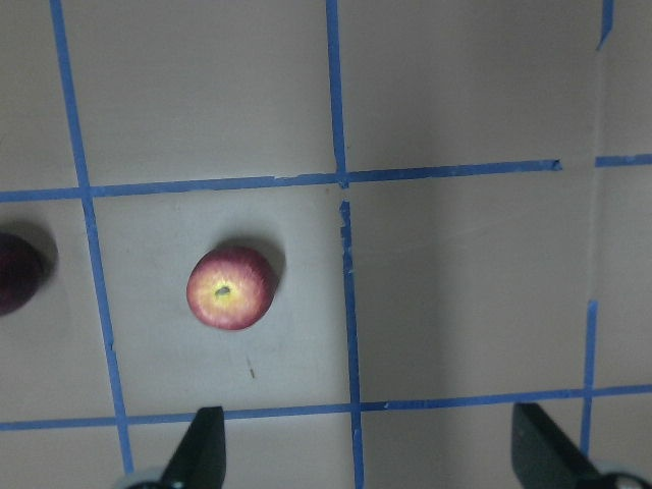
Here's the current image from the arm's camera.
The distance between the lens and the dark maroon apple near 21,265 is four hundred eighteen millimetres.
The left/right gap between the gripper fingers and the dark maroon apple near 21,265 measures two hundred eighty-seven millimetres left.
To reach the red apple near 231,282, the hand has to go left.
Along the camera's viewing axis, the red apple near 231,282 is four hundred millimetres out.
